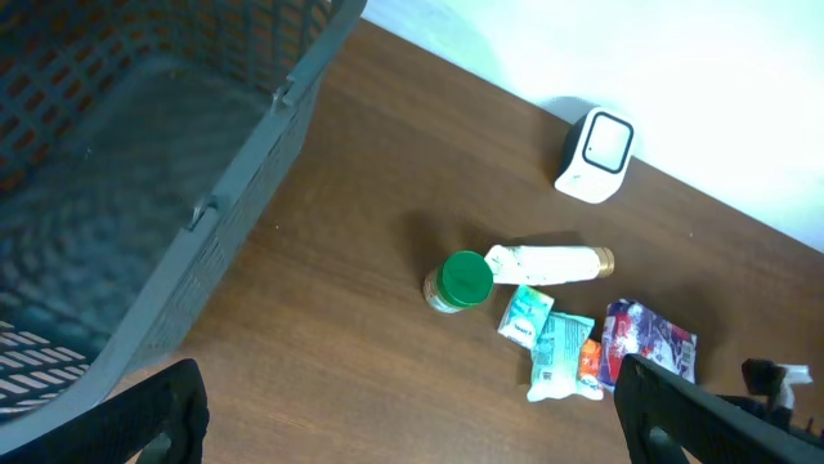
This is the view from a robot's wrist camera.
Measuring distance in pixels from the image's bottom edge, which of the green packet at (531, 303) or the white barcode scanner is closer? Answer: The green packet
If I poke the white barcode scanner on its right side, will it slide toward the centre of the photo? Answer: Yes
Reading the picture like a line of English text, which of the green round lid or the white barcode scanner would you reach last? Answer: The white barcode scanner
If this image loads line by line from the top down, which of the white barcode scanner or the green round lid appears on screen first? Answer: The white barcode scanner
